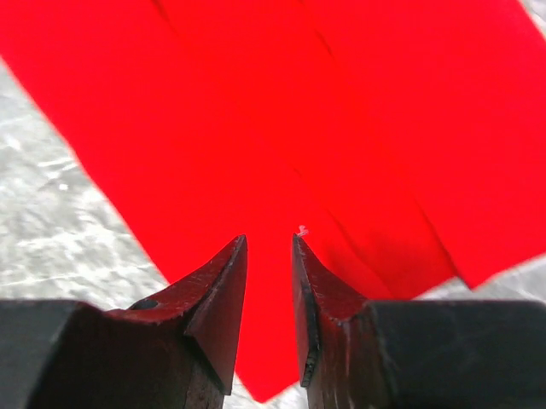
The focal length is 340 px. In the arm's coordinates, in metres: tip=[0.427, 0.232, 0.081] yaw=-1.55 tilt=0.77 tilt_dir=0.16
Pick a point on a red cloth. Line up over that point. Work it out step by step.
Red cloth: at (380, 125)
Spot straight below the gripper: (286, 221)
Gap right in the image: about 0.054 m
Gap up in the image: about 0.057 m
Image right, in the arm's axes = (cos(yaw), sin(yaw)) = (cos(-1.55), sin(-1.55)) = (0.021, -1.000)
Image up, in the arm's axes = (-sin(yaw), cos(yaw)) = (1.000, 0.021)
Move = gap right * image right + gap up * image up = 0.054 * (0.021, -1.000) + 0.057 * (1.000, 0.021) = (0.058, -0.053) m
Target = tip + move = (0.427, 0.232) + (0.058, -0.053) = (0.485, 0.179) m
Distance to move = sqrt(0.058^2 + (-0.053)^2) = 0.079 m
Lined up before the move (within 0.02 m)? 0.079 >= 0.02, so no
